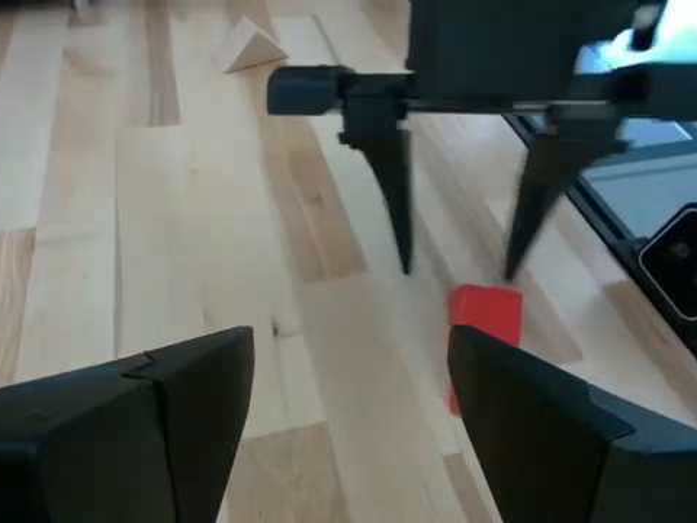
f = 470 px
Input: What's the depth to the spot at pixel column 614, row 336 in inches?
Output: 9.9 inches.
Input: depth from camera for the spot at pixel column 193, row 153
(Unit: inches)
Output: 12.2 inches.
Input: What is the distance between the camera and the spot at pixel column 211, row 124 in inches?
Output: 13.0 inches.
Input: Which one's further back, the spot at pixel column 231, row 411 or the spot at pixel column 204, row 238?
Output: The spot at pixel column 204, row 238.
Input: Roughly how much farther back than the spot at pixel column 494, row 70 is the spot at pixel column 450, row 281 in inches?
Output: 4.3 inches.
